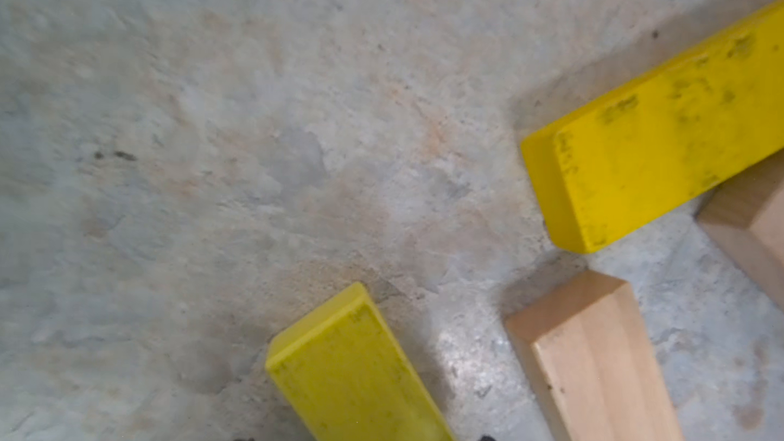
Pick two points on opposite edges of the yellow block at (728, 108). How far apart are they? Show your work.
Physical size ≈ 3.0 cm
Edges: (695, 47), (756, 161)
Size in pixels = √((756 − 695)² + (161 − 47)²) = 129 px
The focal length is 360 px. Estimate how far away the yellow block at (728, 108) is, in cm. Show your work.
Distance from the camera = focal length × physical size ÷ size in pixels = 360 × 3.0 ÷ 129 = 8.4 cm
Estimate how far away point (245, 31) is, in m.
0.08
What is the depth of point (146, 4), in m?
0.08
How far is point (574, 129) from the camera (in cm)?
8.0
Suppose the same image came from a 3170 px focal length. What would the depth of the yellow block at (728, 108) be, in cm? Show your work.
Distance from the camera = focal length × physical size ÷ size in pixels = 3170 × 3.0 ÷ 129 = 73.7 cm
